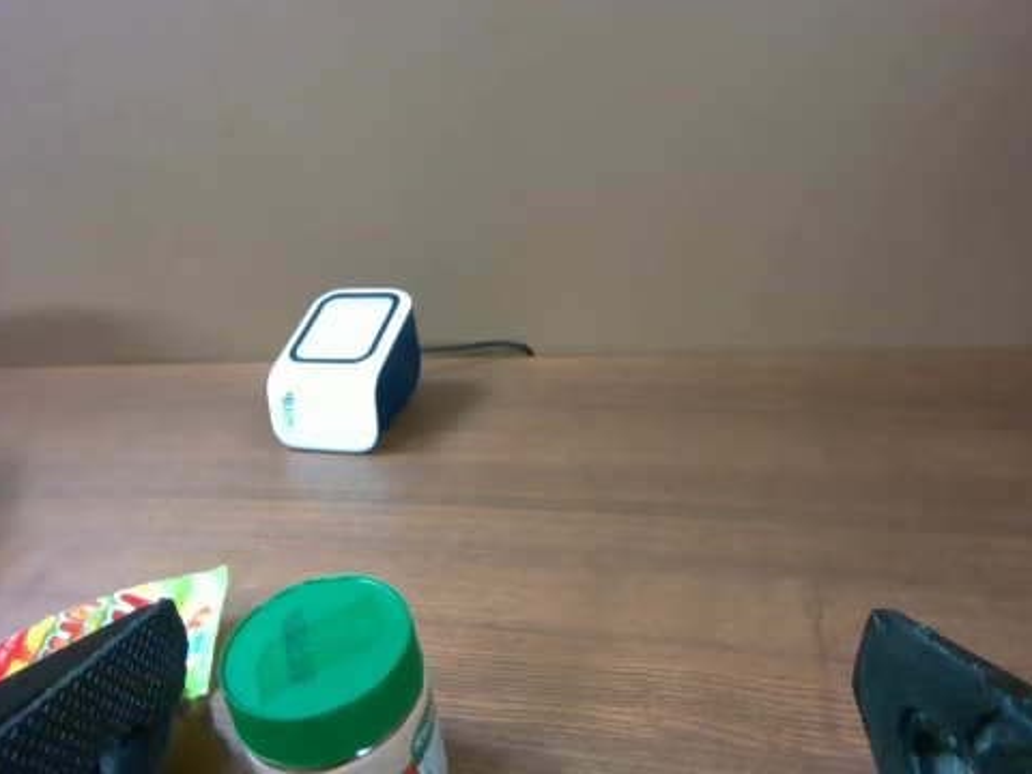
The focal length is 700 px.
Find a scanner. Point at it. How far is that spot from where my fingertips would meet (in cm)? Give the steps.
Where the fingertips would meet: pixel (519, 640), depth ≈ 9.5 cm
Scanner: pixel (347, 373), depth ≈ 50.5 cm
Ahead = object depth − fingertip depth = 50.5 − 9.5 = 41.0 cm
Right of the fingertips ≈ -12.5 cm
Down from the fingertips ≈ -4.3 cm
Straight-line distance = √(ahead² + right² + down²) = √(41.0² + (-12.5)² + (-4.3)²) = 43.1 cm
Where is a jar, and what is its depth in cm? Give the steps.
Location: (323, 678)
Edges: (227, 705), (418, 641)
Span in pixels = √((418 − 227)² + (705 − 641)²) = 201 px
Real span ≈ 6.1 cm
Depth = focal length × real span / span in pixels = 700 × 6.1 / 201 = 21.2 cm
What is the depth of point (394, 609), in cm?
24.2
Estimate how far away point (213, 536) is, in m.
0.44
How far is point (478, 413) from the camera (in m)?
0.56
